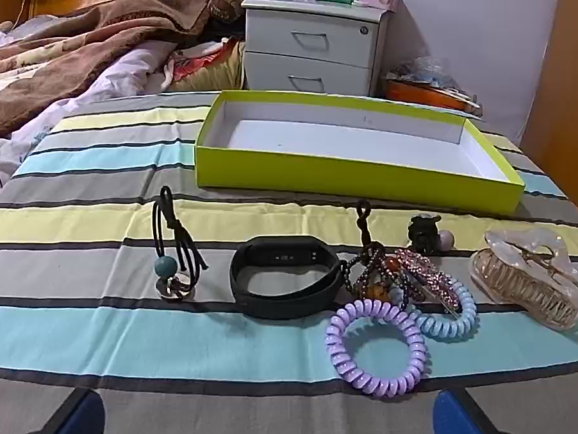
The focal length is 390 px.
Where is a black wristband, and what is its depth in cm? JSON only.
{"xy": [264, 252], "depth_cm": 23.6}
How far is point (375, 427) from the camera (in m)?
0.17
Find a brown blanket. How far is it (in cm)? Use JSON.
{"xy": [36, 67], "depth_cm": 89.8}
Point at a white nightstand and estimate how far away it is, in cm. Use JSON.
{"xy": [300, 43], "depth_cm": 99.5}
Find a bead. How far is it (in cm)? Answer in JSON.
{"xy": [165, 266], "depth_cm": 21.8}
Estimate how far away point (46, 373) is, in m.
0.17
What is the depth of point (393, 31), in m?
1.24
